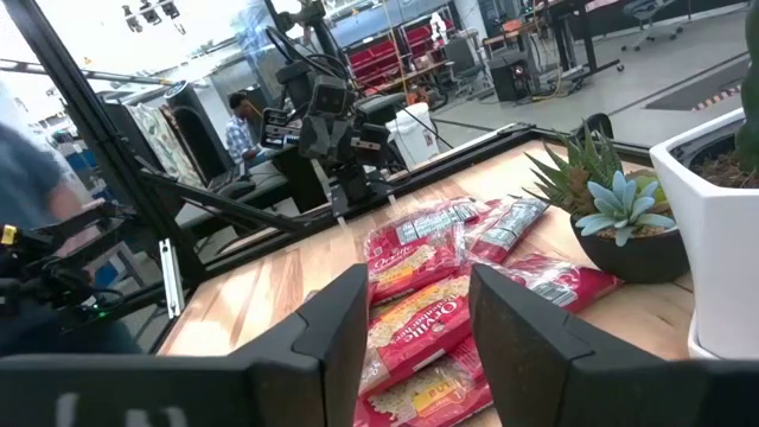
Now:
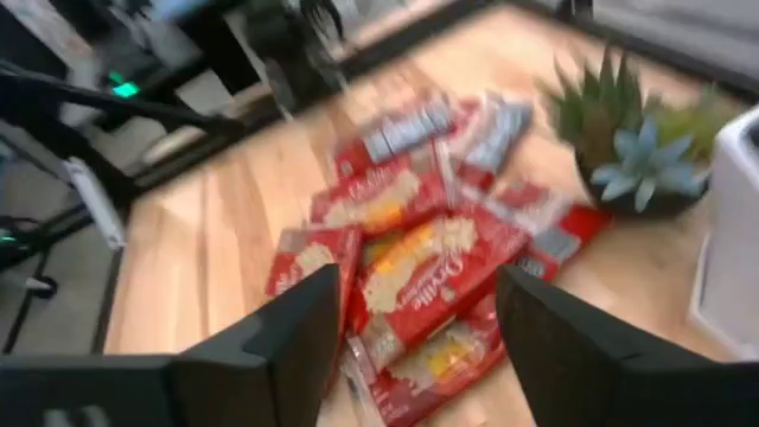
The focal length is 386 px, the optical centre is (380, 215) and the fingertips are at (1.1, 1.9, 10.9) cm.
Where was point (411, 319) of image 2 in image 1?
[399, 350]
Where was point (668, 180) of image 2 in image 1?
[644, 223]
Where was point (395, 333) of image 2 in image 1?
[382, 361]
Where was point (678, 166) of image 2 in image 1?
[653, 211]
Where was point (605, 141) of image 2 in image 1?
[584, 194]
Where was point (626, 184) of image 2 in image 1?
[603, 224]
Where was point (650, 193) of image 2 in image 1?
[628, 233]
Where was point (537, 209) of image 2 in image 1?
[540, 269]
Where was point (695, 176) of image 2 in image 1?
[673, 226]
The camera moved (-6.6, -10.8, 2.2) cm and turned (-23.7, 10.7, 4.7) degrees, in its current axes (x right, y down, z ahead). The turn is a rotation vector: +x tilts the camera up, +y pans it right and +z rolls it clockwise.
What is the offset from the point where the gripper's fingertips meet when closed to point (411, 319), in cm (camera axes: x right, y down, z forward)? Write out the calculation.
Same point in image 1: (399, 350)
Lens distortion: small
Corrected for the turn = (399, 350) rotated by (23.7, -10.7, -4.7) degrees = (331, 186)
Parallax in y = 186 − 319 = -133 px
Pixels from centre = 186 − 215 = -29 px
Depth = (focal length × move down − pixels from centre × move ahead) ÷ parallax = (386 × (-10.8) − (-29) × 2.2) ÷ (-133) = (-4168.8 − (-63.8)) ÷ (-133) = -4105 ÷ (-133) = 30.9 cm
Right of the camera = (x − centre x) × depth ÷ focal length = (411 − 380) × 30.9 ÷ 386 = 2.5 cm
Down from the camera = (y − centre y) × depth ÷ focal length = (319 − 215) × 30.9 ÷ 386 = 8.3 cm
Offset = (right, down, depth) − fingertips = (2.5, 8.3, 30.9) − (1.1, 1.9, 10.9) = (1.4, 6.4, 20.0) cm
Is that point where the fingertips would close? no
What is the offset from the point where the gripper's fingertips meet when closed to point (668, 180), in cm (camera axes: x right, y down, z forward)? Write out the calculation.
Same point in image 1: (644, 223)
Lens distortion: small
Corrected for the turn = (644, 223) rotated by (23.7, -10.7, -4.7) degrees = (560, 44)
Parallax in y = 44 − 180 = -136 px
Pixels from centre = 44 − 215 = -171 px
Depth = (focal length × move down − pixels from centre × move ahead) ÷ parallax = (386 × (-10.8) − (-171) × 2.2) ÷ (-136) = (-4168.8 − (-376.2)) ÷ (-136) = -3792.6 ÷ (-136) = 27.9 cm
Right of the camera ≈ 21.1 cm
Down from the camera ≈ -2.5 cm
Offset = (right, down, depth) − fingertips = (21.1, -2.5, 27.9) − (1.1, 1.9, 10.9) = (20.0, -4.4, 17.0) cm
Is that point where the fingertips would close? no
